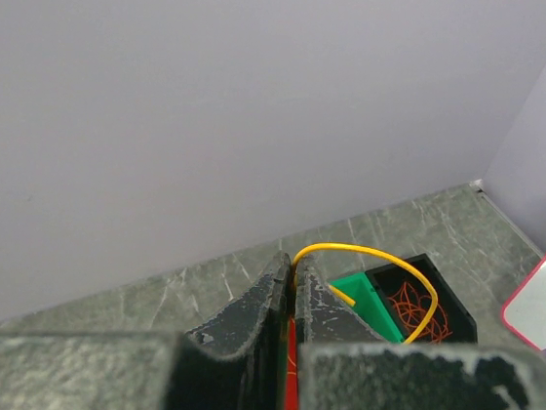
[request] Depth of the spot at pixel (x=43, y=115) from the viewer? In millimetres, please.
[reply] About 479 millimetres
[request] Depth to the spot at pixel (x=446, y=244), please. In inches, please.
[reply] About 31.9 inches
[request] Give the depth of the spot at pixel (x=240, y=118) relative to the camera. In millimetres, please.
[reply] About 578 millimetres
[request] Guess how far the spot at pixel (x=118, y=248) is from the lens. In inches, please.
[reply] About 26.0 inches
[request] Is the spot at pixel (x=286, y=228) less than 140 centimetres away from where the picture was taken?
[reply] Yes
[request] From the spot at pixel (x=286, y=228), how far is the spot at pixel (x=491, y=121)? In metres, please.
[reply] About 0.469 metres
